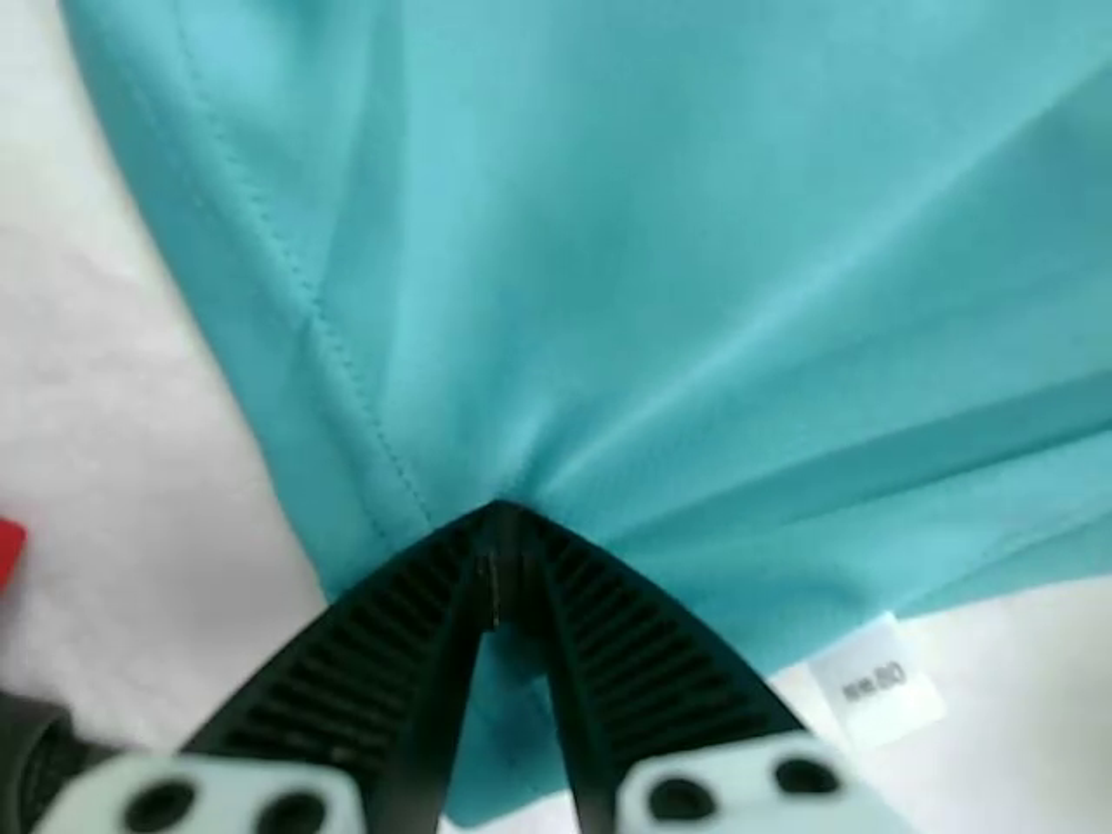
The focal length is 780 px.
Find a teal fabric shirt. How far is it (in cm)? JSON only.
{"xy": [732, 285], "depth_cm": 11.0}
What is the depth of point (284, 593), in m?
0.127
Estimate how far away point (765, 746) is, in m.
0.076
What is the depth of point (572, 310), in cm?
11.2
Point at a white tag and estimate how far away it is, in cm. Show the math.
Pixel: (881, 695)
Opposite edges: (833, 711), (918, 662)
Size in the image = sqrt((918 - 833)^2 + (711 - 662)^2) = 98 px
Real size ≈ 1.6 cm
Depth = focal length * real size / size in the image = 780 * 1.6 / 98 = 12.7 cm
